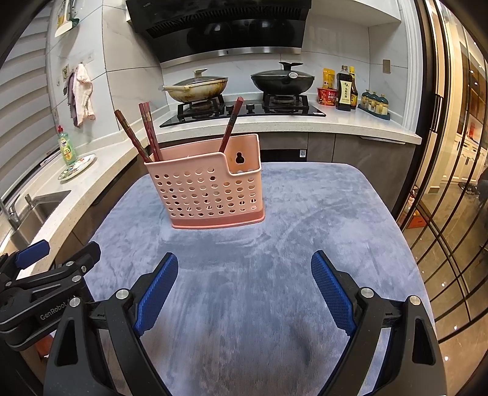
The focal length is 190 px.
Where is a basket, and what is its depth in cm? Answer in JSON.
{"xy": [206, 187], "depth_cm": 29.4}
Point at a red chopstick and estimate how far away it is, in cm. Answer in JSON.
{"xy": [239, 100], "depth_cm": 21.9}
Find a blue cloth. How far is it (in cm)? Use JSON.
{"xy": [244, 322], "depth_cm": 20.9}
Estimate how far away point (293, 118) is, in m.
0.687
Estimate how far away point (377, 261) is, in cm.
24.4
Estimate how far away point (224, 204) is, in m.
0.318
